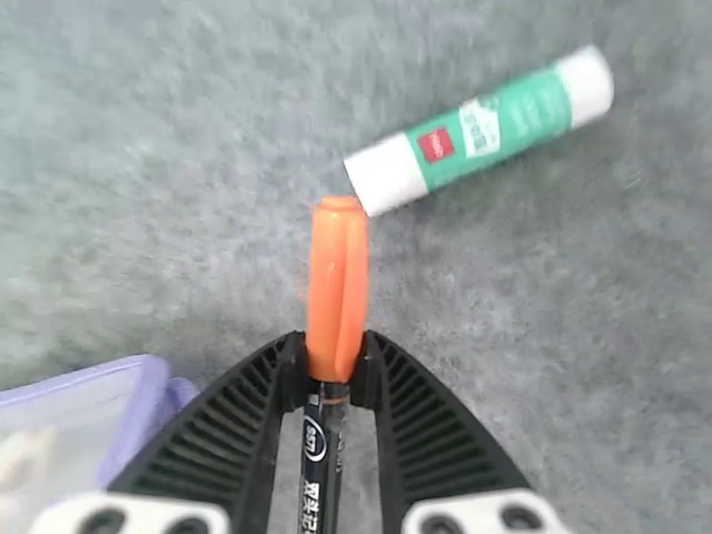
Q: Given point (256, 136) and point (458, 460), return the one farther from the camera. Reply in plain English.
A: My answer is point (256, 136).
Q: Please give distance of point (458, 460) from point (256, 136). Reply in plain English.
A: They're about 13.1 centimetres apart.
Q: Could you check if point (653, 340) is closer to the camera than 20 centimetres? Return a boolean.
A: true
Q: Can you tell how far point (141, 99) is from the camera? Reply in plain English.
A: 17.7 centimetres, roughly.
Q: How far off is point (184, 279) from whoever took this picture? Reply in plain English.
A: About 18.4 centimetres from the camera.
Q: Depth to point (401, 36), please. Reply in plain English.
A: I'd estimate 16.7 centimetres.
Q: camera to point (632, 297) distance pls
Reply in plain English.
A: Maybe 17.0 centimetres.
